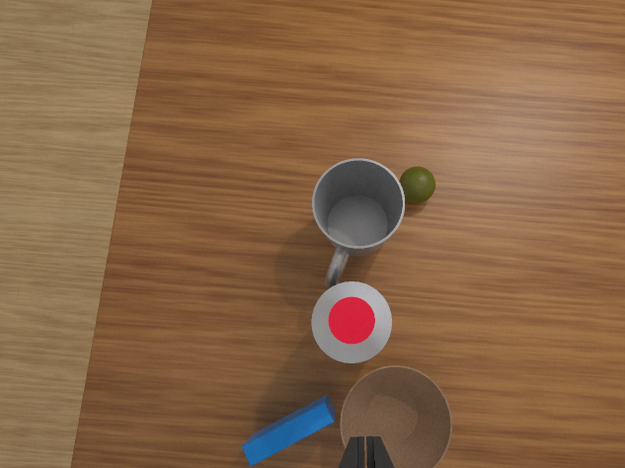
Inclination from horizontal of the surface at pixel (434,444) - 63°
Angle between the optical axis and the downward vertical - 12°
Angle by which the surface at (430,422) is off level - 56°
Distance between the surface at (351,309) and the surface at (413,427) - 20.0 cm
